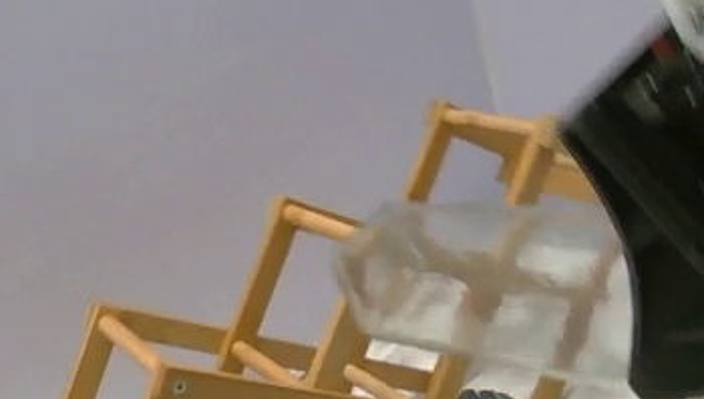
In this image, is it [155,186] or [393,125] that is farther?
[393,125]

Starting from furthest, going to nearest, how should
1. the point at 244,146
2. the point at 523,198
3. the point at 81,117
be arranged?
the point at 244,146
the point at 81,117
the point at 523,198

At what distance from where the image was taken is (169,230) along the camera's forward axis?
749 millimetres

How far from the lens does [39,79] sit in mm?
653

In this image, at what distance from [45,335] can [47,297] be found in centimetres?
3.3

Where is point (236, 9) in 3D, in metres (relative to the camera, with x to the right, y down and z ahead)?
(-0.101, -0.160, 0.757)

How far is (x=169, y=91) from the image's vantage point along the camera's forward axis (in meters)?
0.73

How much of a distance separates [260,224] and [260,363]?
250 millimetres

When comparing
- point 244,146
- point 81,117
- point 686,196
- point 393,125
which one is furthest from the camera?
point 393,125

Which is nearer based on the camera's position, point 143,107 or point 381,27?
point 143,107

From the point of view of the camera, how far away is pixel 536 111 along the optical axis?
3.151 feet

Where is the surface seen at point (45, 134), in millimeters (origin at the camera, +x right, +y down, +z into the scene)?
(-239, -51, 662)

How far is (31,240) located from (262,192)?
8.81 inches

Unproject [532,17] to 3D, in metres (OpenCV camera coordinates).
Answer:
(0.171, -0.175, 0.902)

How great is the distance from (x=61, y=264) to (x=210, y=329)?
0.16 metres

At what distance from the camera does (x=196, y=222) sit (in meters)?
0.77

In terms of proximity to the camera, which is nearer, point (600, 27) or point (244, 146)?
point (244, 146)

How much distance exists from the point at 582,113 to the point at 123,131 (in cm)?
52.6

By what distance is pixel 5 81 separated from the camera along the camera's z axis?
2.086 ft

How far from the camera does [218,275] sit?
78.8cm

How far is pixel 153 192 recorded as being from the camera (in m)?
0.73

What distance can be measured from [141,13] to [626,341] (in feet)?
1.66

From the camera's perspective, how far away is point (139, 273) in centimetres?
73.6
